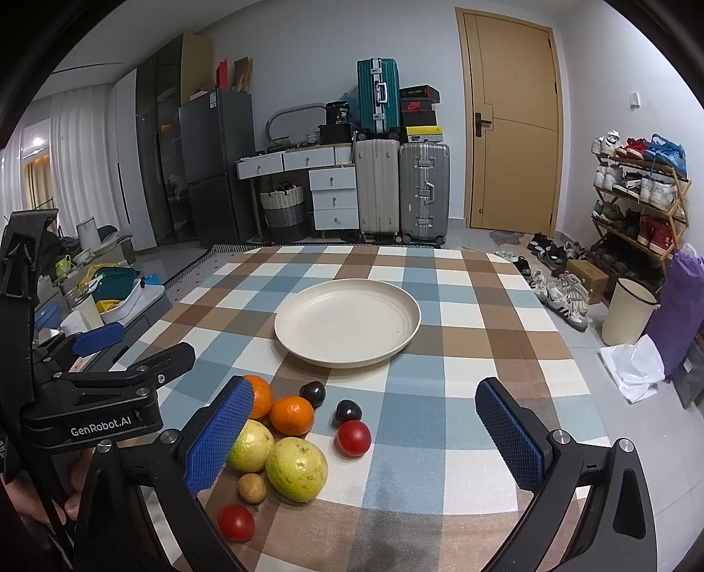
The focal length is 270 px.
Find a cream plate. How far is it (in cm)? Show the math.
Pixel: (350, 322)
Edge pixels: (274, 327), (420, 318)
Span in pixels = √((420 - 274)² + (327 - 318)²) = 146 px
Real span ≈ 19.4 cm
Depth = focal length · real span / span in pixels = 270 · 19.4 / 146 = 35.9 cm
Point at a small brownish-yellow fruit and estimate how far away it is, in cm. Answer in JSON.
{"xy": [250, 485], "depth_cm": 16.5}
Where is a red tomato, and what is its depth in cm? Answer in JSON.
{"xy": [353, 439], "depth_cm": 20.4}
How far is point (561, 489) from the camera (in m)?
0.04
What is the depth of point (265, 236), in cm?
220.3
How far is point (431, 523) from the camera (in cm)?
15.3
